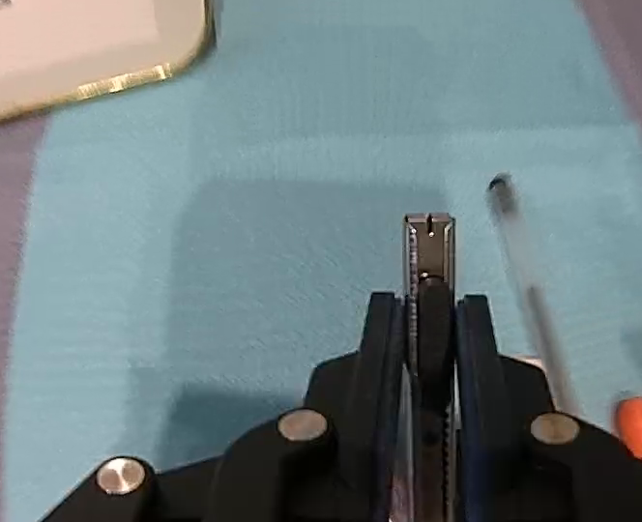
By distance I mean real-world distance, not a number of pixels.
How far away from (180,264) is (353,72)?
10.8 cm

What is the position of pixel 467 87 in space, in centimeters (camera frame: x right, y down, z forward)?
(6.1, -7.3, 23.6)

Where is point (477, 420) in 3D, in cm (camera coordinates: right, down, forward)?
(2.2, 2.4, 8.3)

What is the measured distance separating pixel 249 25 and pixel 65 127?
9.3 cm

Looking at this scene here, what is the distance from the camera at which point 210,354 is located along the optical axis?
18.5cm

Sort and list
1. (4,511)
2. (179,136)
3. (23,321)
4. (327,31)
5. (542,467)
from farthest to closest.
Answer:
1. (327,31)
2. (179,136)
3. (23,321)
4. (4,511)
5. (542,467)

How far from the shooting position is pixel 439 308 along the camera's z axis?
0.409 feet

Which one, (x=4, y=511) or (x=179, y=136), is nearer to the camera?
(x=4, y=511)

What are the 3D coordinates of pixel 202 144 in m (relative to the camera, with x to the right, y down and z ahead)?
(-0.046, -0.043, 0.219)

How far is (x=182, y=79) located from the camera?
233 millimetres

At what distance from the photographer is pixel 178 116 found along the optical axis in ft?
0.737

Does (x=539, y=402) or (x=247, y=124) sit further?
(x=247, y=124)

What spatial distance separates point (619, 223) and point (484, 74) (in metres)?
0.087

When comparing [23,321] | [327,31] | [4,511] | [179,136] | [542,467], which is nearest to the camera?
[542,467]

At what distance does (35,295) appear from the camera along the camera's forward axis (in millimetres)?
191

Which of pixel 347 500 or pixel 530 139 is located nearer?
pixel 347 500

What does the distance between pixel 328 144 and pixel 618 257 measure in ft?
0.385

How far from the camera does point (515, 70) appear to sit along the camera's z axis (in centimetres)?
24.2

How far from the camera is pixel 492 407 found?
0.085 m

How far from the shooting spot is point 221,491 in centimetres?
7.3

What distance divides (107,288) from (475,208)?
0.437 feet

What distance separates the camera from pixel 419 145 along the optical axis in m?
0.222

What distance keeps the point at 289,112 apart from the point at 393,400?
0.519 feet
